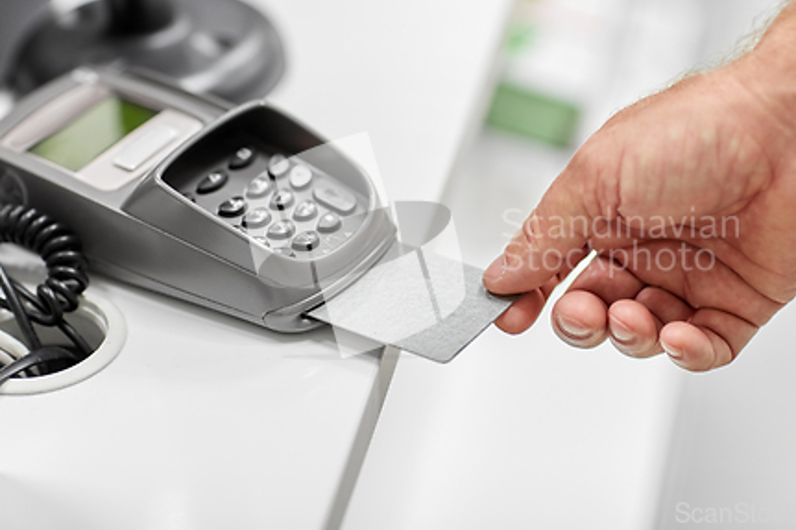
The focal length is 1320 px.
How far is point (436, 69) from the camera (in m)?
0.59
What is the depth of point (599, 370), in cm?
69.2
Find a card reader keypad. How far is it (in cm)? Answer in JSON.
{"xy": [281, 202], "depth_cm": 45.2}
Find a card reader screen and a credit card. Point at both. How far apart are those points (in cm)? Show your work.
Card reader screen: at (93, 133), depth ≈ 47.1 cm
Credit card: at (416, 303), depth ≈ 44.5 cm
Gap in the image plane ≈ 13.1 cm
Depth gap = 47.1 − 44.5 = 2.6 cm
Total distance = √(gap in the image plane² + depth gap²) = √(13.1² + 2.6²) = 13.4 cm
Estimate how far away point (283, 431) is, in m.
0.42
